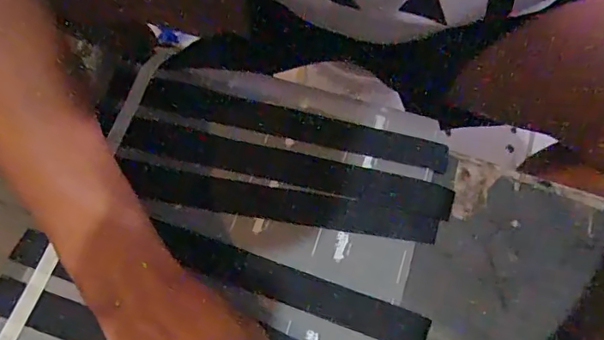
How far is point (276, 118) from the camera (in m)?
0.395
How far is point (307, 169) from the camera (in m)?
0.380
